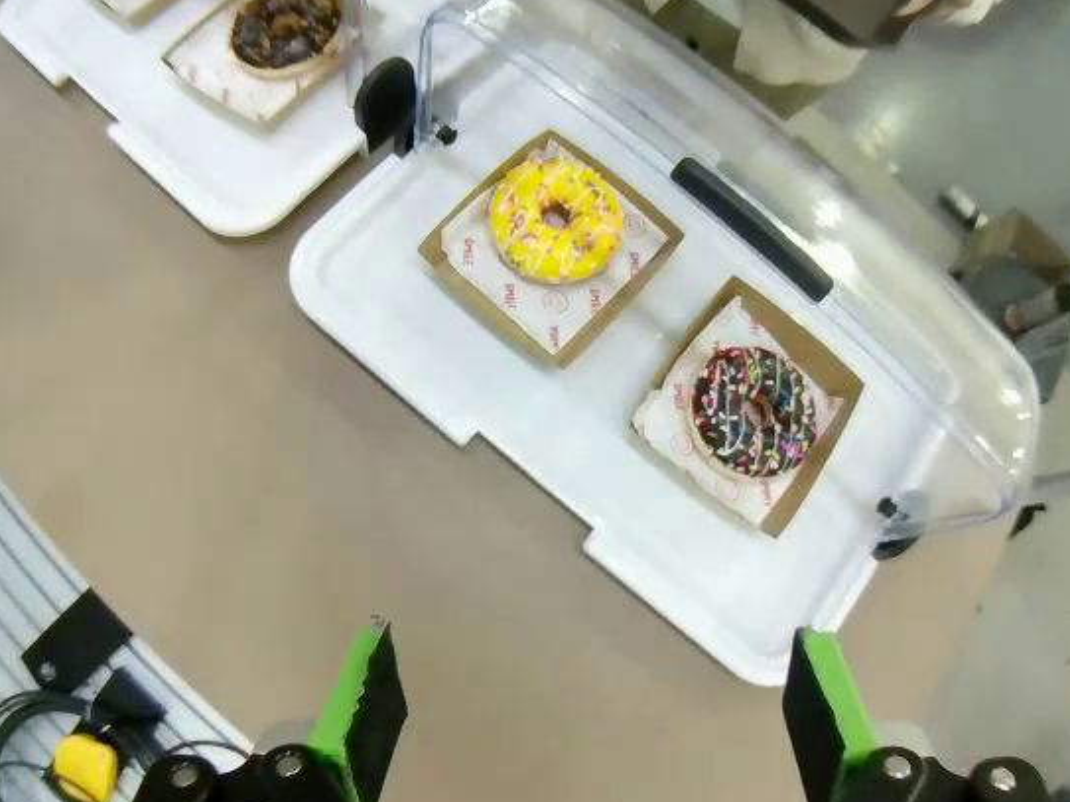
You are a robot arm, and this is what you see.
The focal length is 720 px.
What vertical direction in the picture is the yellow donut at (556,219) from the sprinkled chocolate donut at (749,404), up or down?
Up
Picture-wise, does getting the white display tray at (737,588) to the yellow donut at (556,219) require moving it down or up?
Up
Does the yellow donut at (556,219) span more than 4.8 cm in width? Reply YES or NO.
YES
